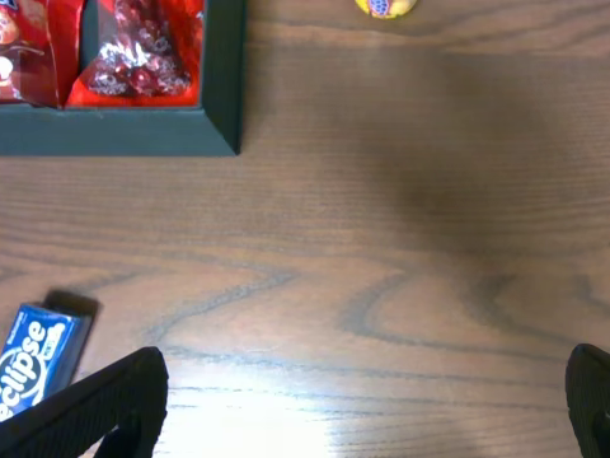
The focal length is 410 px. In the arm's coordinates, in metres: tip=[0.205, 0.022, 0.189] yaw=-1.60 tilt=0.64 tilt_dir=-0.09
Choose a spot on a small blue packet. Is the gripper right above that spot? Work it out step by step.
Small blue packet: pixel (36, 367)
Going straight down, the gripper lands at: (350, 335)
Error right in the image ≈ -0.199 m
Error up in the image ≈ -0.019 m
Image right, in the arm's axes = (cos(yaw), sin(yaw)) = (cos(-1.60), sin(-1.60)) = (-0.029, -1.000)
Image up, in the arm's axes = (-sin(yaw), cos(yaw)) = (1.000, -0.029)
Move = error right × image right + error up × image up = -0.199 × (-0.029, -1.000) + (-0.019) × (1.000, -0.029) = (-0.013, 0.200) m
Goal = tip + move = (0.205, 0.022) + (-0.013, 0.200) = (0.192, 0.222) m
Length of the move = √((-0.013)² + 0.200²) = 0.200 m
Lined up (within 0.02 m)? 0.200 ≥ 0.02, so no
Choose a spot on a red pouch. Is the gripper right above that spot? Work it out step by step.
Red pouch: pixel (142, 74)
Going straight down, the gripper lands at: (350, 335)
Error right in the image ≈ -0.142 m
Error up in the image ≈ 0.172 m
Image right, in the arm's axes = (cos(yaw), sin(yaw)) = (cos(-1.60), sin(-1.60)) = (-0.029, -1.000)
Image up, in the arm's axes = (-sin(yaw), cos(yaw)) = (1.000, -0.029)
Move = error right × image right + error up × image up = -0.142 × (-0.029, -1.000) + 0.172 × (1.000, -0.029) = (0.176, 0.137) m
Goal = tip + move = (0.205, 0.022) + (0.176, 0.137) = (0.381, 0.159) m
Length of the move = √(0.176² + 0.137²) = 0.223 m
Lined up (within 0.02 m)? 0.223 ≥ 0.02, so no
